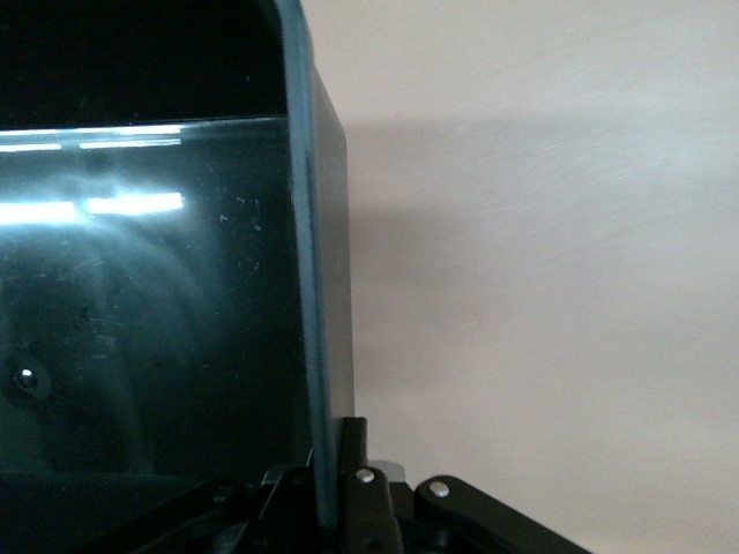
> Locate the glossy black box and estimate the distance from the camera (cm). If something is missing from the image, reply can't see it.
(303, 231), 8.9 cm
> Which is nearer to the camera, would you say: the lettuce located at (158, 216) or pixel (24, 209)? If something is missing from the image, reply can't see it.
can't see it
